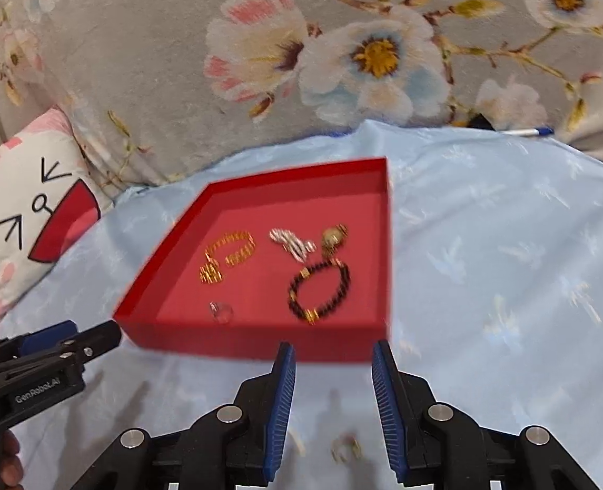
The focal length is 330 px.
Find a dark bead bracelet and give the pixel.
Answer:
(320, 289)

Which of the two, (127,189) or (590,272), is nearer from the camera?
(590,272)

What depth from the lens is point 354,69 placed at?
0.43 meters

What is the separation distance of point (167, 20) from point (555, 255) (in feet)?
1.95

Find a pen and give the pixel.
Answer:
(531,132)

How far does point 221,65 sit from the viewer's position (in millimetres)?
446

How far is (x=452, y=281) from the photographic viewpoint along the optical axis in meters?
0.26

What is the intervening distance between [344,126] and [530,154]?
0.29 metres

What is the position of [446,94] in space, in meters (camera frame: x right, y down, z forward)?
(0.216, -0.237, 0.428)

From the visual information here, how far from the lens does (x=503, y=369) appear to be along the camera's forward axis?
7.10 inches

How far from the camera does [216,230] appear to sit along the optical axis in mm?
423

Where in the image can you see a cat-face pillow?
(31, 229)

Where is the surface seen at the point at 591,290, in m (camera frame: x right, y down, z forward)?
(0.254, 0.034, 0.200)

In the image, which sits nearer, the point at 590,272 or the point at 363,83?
the point at 590,272

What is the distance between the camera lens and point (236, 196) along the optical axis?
44.0 centimetres

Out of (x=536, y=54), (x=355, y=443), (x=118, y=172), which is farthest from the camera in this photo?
(x=118, y=172)

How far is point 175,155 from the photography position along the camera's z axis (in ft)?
1.93

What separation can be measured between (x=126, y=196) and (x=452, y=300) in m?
0.66

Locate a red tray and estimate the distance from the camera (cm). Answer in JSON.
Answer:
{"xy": [246, 341], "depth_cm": 22.6}

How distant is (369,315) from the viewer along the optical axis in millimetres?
254

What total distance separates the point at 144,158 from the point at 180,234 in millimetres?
330

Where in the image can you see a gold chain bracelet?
(233, 259)

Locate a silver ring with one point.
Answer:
(220, 311)
